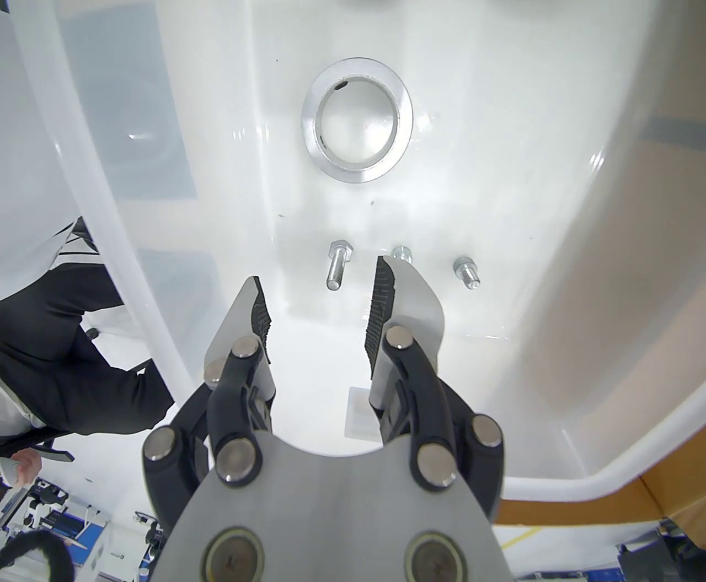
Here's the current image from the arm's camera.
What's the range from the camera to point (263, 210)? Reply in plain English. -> 15.9 centimeters from the camera.
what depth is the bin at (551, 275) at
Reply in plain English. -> Roughly 15.4 centimeters.
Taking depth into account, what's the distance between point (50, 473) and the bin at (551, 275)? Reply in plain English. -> Roughly 661.0 centimeters in a straight line.
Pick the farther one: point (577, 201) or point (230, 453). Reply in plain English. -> Point (577, 201) is farther.
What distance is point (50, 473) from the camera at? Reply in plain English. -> I'd say 377.9 centimeters.
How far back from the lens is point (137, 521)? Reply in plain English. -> It's about 361.6 centimeters away.
